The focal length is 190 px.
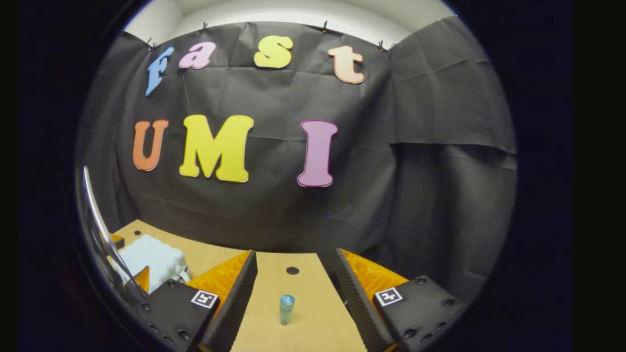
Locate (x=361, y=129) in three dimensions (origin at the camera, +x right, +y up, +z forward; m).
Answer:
(0.244, 0.255, 0.838)

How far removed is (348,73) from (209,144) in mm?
807

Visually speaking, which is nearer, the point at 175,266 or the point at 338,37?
the point at 175,266

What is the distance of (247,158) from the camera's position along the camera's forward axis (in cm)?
72.6

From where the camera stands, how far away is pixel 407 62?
0.737 meters

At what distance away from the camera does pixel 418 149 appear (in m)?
0.794

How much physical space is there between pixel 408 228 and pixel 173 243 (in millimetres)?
1187

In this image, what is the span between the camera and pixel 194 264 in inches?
21.43

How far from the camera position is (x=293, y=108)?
75.0 cm

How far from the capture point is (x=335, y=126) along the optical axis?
780 millimetres

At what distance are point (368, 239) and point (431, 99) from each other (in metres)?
0.871

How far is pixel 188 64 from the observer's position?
0.609m

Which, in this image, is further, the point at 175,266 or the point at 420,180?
the point at 420,180

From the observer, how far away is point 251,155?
72.8cm

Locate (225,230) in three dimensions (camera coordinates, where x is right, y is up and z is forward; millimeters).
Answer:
(-401, -295, 729)

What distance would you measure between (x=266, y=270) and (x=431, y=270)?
76.3 centimetres
